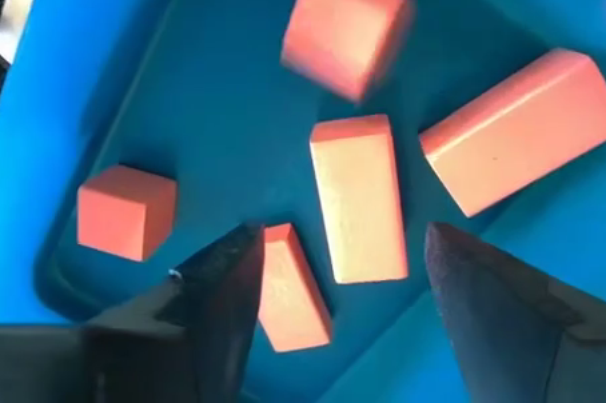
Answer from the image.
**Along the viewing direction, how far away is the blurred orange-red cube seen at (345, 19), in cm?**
The depth is 13.7 cm.

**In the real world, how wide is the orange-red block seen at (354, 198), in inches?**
My estimate is 1.1 in.

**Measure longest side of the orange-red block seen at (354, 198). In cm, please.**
It's about 6.5 cm long.

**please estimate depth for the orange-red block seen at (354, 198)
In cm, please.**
Its depth is about 16.0 cm.

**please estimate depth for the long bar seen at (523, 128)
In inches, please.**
I'd estimate 5.7 in.

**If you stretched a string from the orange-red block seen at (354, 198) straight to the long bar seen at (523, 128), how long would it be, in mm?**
Around 63 mm, point to point.

